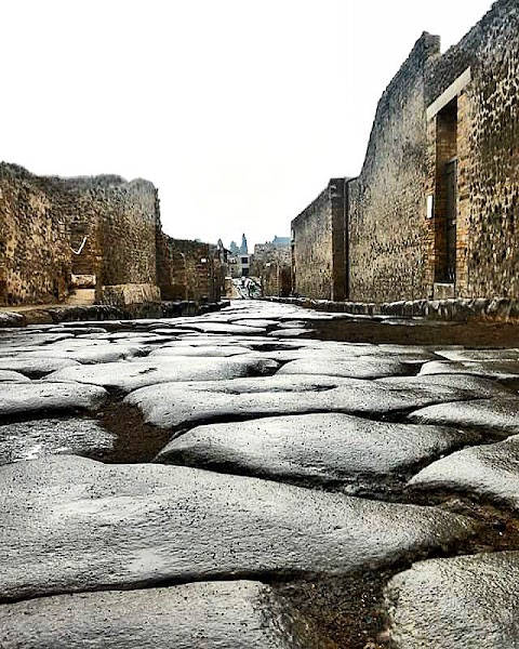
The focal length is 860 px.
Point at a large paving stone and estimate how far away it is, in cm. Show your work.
Location: (278, 399)
Edge pixels: (129, 402), (469, 393)
Span in the image = sqrt((469 - 129)^2 + (402 - 393)^2) = 340 px
True span ≈ 72.0 cm
Depth = focal length * true span / span in the image = 860 * 72.0 / 340 = 182.1 cm
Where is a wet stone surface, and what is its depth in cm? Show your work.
Location: (315, 449)
Edge pixels: (156, 459), (480, 439)
Span in the image = sqrt((480 - 156)^2 + (459 - 439)^2) = 325 px
True span ≈ 62.5 cm
Depth = focal length * true span / span in the image = 860 * 62.5 / 325 = 165.4 cm
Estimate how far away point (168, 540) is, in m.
1.52
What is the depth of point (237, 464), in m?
1.62
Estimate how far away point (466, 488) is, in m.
1.58
